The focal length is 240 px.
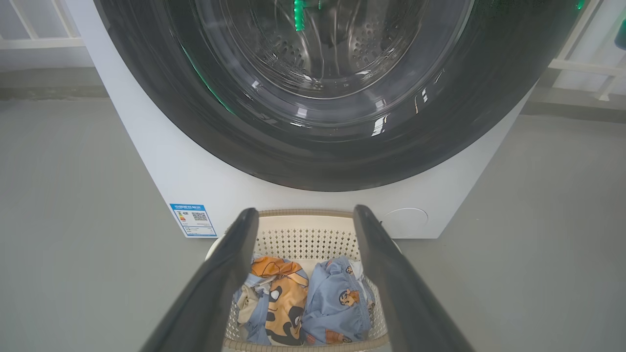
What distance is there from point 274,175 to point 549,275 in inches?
25.53

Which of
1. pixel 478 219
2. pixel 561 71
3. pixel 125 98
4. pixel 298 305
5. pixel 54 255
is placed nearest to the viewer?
pixel 125 98

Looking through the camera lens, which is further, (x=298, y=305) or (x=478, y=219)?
(x=478, y=219)

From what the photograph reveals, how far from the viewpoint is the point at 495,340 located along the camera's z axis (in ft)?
1.38

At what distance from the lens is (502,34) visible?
24.3 cm

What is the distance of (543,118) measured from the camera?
113.2 centimetres

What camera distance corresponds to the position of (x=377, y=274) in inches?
3.26

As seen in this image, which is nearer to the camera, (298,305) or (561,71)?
(298,305)

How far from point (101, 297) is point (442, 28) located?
2.354 feet

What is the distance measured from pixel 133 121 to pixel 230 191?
7.17 inches

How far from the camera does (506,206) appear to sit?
2.210 feet

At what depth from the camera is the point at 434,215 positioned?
1.640 ft

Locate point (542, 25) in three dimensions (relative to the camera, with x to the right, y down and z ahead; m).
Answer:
(0.232, -0.146, 0.227)

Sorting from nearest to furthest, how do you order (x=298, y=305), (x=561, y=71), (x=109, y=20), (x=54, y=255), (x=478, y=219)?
(x=109, y=20) → (x=298, y=305) → (x=54, y=255) → (x=478, y=219) → (x=561, y=71)

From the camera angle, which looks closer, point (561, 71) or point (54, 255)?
point (54, 255)

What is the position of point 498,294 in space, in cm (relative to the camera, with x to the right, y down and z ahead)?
(38.6, 25.2, 48.4)

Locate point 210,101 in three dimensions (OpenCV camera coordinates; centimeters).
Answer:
(-12.6, -8.7, 30.3)

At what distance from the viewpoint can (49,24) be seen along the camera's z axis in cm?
88.4

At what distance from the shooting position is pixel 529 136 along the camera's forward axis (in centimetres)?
98.7

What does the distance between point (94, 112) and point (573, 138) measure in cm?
204.7

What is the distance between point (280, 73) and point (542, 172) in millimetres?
962

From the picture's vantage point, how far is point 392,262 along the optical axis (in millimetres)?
78

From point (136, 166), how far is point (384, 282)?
87.0 centimetres
